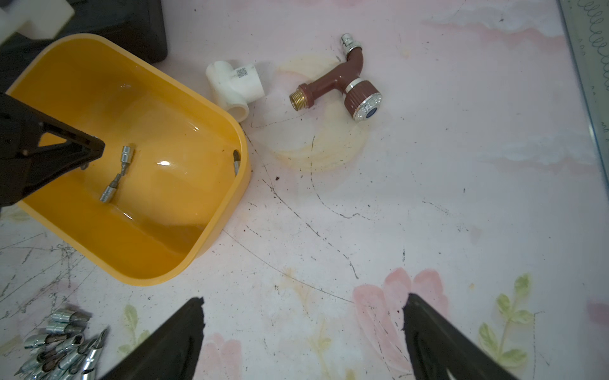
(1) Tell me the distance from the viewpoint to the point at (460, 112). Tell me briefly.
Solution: Maybe 27.1 centimetres.
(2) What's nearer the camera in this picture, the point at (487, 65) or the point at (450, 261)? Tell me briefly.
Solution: It looks like the point at (450, 261) is nearer.
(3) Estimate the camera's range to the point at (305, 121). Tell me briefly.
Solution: Around 27.1 centimetres.
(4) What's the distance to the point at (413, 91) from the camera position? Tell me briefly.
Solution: Maybe 27.7 centimetres.
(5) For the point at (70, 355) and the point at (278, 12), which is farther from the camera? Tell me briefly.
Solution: The point at (278, 12) is the farther one.
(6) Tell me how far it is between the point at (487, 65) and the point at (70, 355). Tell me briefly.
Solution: Around 58.0 centimetres, point to point.
